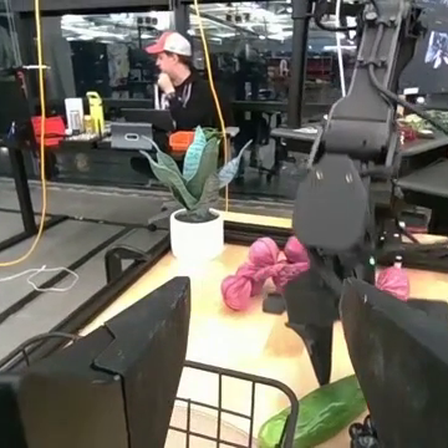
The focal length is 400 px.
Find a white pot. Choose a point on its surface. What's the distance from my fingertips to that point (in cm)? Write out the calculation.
Where the fingertips would meet: pixel (269, 298), depth ≈ 11.0 cm
White pot: pixel (196, 237), depth ≈ 79.9 cm
Forward = object depth - fingertip depth = 79.9 - 11.0 = 68.9 cm
Right of the fingertips ≈ -8.1 cm
Down from the fingertips ≈ -0.2 cm
Total distance = √(forward² + right² + down²) = √(68.9² + (-8.1)² + (-0.2)²) = 69.4 cm
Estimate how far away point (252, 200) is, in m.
3.643
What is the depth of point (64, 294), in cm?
251.4
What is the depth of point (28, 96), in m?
2.624
